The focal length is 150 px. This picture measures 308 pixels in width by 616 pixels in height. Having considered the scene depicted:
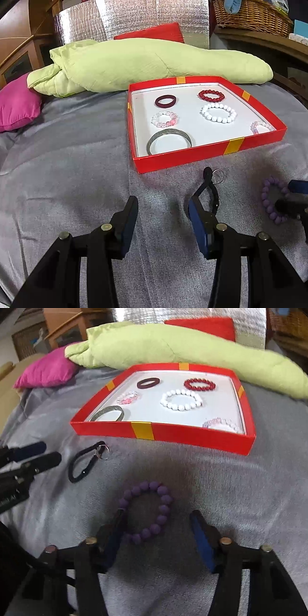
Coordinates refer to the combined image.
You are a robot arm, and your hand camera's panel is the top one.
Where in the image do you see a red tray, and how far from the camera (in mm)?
(209,155), 184 mm

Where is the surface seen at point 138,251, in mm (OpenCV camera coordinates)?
(-17, 98, 123)

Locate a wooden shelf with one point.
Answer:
[281,45]

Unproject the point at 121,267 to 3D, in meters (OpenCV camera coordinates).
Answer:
(-0.036, 0.116, 0.112)

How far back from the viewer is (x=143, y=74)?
0.36 metres

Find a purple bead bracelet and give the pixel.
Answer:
[264, 196]

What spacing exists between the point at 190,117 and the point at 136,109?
117 millimetres

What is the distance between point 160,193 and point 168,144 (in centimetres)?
8.0

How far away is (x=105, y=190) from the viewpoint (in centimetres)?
17.9

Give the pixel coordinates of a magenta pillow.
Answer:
(6, 109)

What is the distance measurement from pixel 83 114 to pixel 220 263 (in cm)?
41.3

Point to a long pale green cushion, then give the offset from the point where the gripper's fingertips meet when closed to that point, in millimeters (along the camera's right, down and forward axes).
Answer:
(152, 64), offset (-14, -288, 214)

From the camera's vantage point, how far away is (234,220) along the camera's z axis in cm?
12.7

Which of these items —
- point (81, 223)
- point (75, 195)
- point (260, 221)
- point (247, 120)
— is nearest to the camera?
point (260, 221)

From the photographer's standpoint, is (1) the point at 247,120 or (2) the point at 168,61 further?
(2) the point at 168,61

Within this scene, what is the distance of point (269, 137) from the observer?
180 mm

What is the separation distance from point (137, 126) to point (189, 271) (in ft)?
0.77

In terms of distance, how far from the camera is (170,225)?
138mm

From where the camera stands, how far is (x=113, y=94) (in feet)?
1.35

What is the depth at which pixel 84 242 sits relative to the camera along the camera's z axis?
0.07m

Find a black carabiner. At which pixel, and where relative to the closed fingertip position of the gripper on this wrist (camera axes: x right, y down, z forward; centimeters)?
[209, 186], offset (5.8, -0.4, 3.0)

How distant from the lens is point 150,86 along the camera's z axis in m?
0.36

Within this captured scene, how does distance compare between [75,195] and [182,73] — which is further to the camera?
[182,73]
